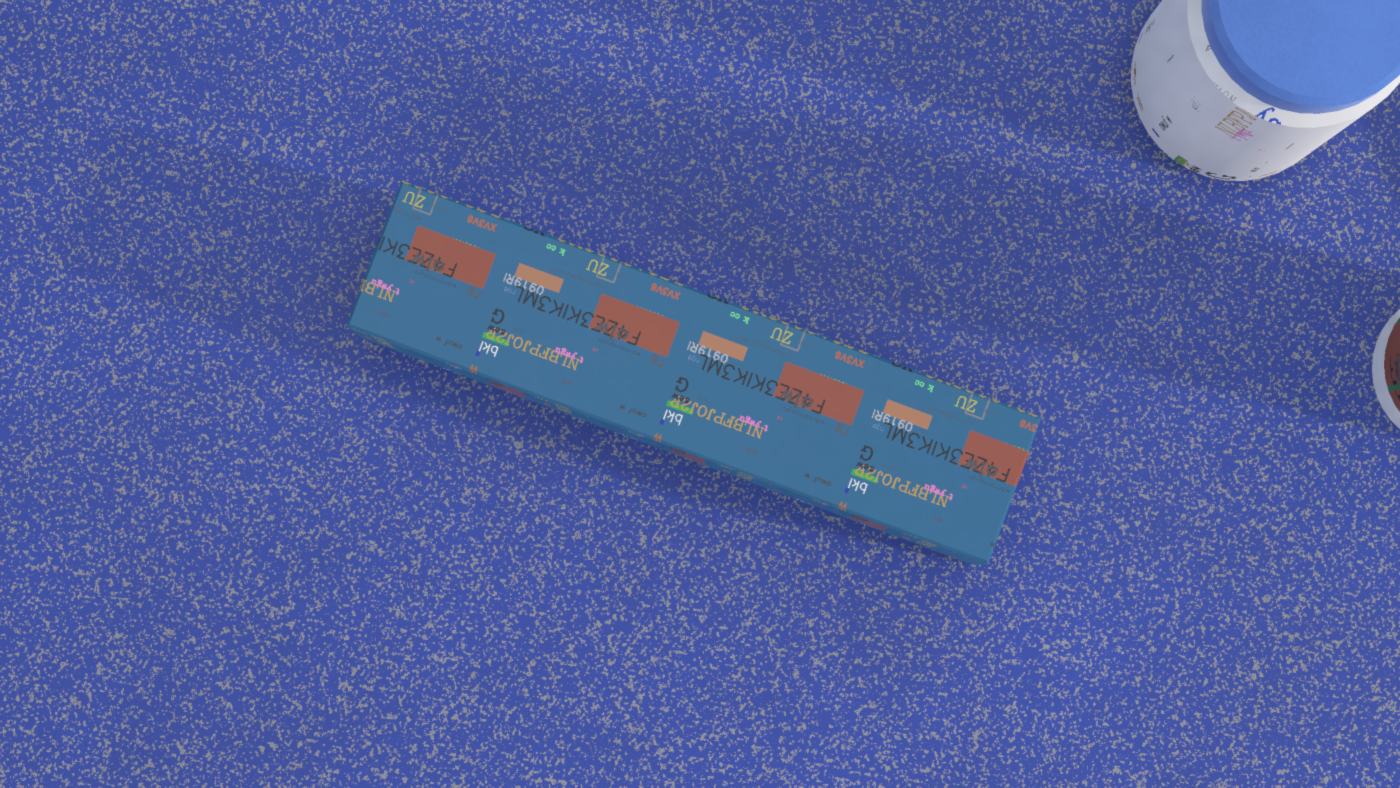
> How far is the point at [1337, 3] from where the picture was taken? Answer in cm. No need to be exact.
73
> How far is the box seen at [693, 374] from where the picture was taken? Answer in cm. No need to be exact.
81
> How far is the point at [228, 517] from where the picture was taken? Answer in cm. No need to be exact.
85
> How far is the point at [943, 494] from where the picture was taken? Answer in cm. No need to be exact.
81
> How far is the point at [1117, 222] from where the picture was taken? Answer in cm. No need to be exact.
85
